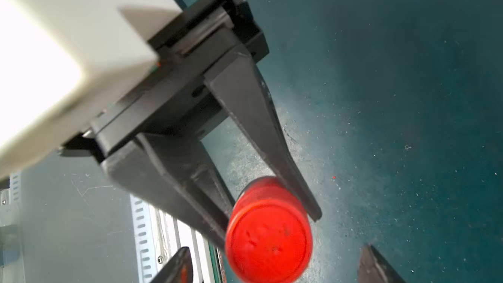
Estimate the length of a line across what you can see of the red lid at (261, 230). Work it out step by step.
Physical size ≈ 3.3 cm
Opposite edges: (235, 204), (303, 273)
Size in the image = √((303 − 235)² + (273 − 204)²) = 97 px
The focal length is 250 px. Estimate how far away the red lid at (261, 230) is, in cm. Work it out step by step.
Depth = focal length × physical size ÷ size in the image = 250 × 3.3 ÷ 97 = 8.5 cm
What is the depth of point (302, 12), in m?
0.326
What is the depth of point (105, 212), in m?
0.434
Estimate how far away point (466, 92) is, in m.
0.244
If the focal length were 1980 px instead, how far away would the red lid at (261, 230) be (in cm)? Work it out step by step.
Depth = focal length × physical size ÷ size in the image = 1980 × 3.3 ÷ 97 = 67.4 cm
